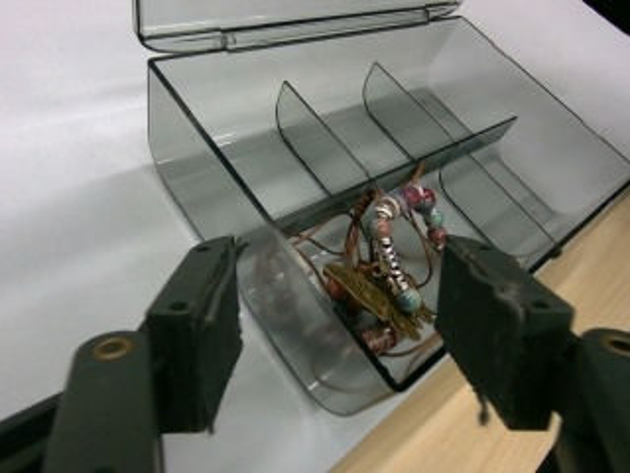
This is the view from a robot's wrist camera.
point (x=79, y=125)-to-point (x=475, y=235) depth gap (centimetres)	4.0
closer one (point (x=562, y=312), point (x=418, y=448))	point (x=562, y=312)
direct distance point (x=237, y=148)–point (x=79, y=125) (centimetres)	6.3
